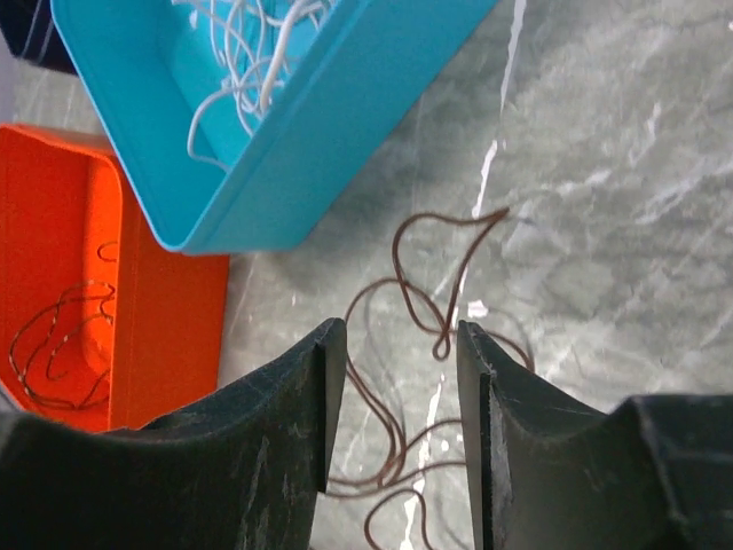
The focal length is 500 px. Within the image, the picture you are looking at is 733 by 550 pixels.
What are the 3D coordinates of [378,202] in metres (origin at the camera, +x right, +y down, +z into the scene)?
(0.006, -0.032, 0.219)

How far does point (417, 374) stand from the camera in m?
0.211

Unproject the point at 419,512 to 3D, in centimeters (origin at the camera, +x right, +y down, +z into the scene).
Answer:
(2.4, 10.4, 21.6)

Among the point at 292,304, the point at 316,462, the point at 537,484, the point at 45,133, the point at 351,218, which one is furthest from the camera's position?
the point at 45,133

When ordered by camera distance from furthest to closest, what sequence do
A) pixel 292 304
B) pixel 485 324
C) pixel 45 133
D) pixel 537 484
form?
pixel 45 133
pixel 292 304
pixel 485 324
pixel 537 484

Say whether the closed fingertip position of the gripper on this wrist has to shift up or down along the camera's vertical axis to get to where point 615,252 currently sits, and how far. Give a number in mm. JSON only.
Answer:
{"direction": "up", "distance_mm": 25}

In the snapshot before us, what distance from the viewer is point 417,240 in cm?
20.7

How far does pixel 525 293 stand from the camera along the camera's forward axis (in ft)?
0.580

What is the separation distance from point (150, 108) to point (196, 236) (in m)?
0.113

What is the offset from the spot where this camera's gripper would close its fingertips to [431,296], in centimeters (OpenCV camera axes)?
(1.6, -0.9, 5.5)

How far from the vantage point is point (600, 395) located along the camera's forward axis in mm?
161

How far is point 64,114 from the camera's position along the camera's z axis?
42.5 centimetres

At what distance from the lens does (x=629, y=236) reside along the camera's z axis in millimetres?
152

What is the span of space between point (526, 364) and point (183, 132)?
0.724 ft

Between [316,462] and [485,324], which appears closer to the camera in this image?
[316,462]

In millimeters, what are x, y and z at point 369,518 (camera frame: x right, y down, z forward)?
(2, 115, 235)

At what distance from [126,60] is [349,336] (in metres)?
0.205

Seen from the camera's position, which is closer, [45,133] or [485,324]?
[485,324]

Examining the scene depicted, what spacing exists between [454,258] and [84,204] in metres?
0.327

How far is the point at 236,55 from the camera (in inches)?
10.56

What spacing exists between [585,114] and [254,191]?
0.412 ft

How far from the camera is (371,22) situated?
0.519ft

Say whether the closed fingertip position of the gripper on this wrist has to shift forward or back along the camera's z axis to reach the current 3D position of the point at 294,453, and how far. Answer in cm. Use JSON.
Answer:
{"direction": "back", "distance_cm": 5.8}

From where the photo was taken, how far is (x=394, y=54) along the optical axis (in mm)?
174

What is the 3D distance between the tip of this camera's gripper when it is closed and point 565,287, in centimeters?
6.3

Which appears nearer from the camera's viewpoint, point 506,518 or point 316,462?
point 506,518

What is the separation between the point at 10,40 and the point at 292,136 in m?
0.253
